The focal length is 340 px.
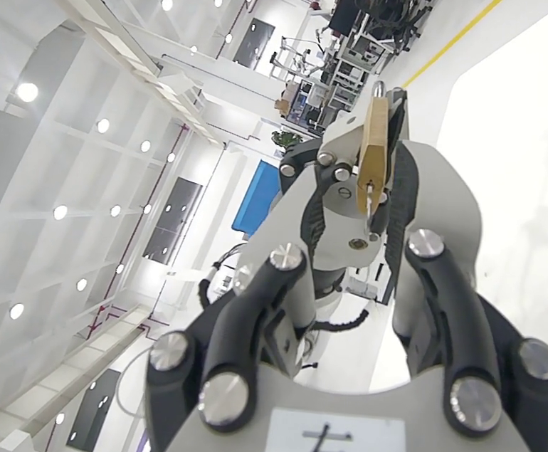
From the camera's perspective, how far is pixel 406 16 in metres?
3.618

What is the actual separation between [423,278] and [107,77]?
15.565ft

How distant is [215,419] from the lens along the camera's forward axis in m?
0.061

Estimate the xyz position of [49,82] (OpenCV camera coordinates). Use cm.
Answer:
(-208.8, -132.1, 327.5)

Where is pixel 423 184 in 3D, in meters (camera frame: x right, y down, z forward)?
(0.043, -0.012, 0.093)

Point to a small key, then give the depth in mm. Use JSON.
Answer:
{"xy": [369, 210], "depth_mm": 152}

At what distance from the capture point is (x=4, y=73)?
2.834 meters

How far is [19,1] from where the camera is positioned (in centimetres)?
262.1

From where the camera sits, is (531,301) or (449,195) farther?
(531,301)

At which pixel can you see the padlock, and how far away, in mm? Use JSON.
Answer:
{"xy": [375, 149], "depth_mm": 128}

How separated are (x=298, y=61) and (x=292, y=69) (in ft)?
0.501

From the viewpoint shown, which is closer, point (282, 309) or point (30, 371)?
point (282, 309)

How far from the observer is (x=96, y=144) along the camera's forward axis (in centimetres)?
438.2

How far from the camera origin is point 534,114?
1.069ft

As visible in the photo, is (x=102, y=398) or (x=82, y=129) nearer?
(x=82, y=129)

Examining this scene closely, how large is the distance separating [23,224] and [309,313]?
4.497 meters

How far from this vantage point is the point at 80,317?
5447mm

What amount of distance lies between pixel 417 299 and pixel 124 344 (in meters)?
6.085

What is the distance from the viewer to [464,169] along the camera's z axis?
0.452 metres
